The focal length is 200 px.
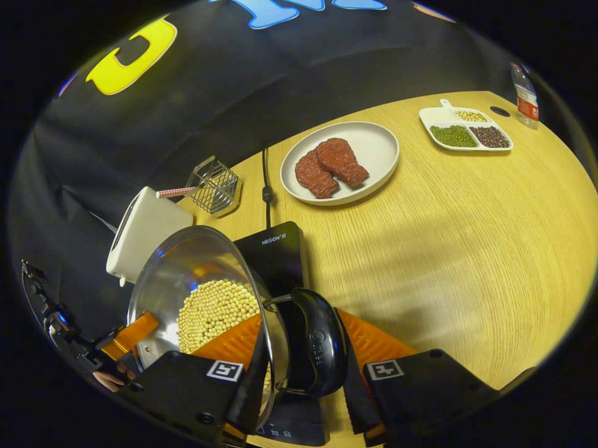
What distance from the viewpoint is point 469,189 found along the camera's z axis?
191mm

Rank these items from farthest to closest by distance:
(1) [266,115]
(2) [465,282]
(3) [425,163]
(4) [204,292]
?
(1) [266,115]
(3) [425,163]
(4) [204,292]
(2) [465,282]

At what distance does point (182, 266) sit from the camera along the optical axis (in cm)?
22.1

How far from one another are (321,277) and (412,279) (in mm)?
109

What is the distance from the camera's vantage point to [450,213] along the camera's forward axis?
194 mm

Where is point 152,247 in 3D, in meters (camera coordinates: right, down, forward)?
(-0.291, 0.052, 0.319)

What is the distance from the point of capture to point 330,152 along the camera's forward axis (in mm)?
312

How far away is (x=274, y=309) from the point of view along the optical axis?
0.12m

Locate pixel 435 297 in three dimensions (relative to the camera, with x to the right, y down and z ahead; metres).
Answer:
(0.141, 0.086, 0.158)

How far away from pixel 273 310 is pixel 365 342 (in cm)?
6.2

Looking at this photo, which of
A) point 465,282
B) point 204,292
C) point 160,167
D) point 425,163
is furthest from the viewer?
point 160,167

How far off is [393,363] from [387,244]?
7.04 inches

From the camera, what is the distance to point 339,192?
0.943ft

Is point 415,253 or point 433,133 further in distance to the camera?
point 433,133

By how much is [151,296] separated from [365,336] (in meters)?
0.27

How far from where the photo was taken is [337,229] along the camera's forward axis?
265 mm

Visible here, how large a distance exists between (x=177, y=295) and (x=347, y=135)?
1.374 feet

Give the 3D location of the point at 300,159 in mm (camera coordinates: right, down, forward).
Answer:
(2, -134, 350)

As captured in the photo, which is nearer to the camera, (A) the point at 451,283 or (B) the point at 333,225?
(A) the point at 451,283

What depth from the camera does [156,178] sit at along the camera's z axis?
48.8 cm

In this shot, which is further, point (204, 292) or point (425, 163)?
point (425, 163)

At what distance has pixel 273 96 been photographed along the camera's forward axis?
363 mm

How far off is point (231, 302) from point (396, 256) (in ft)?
0.63
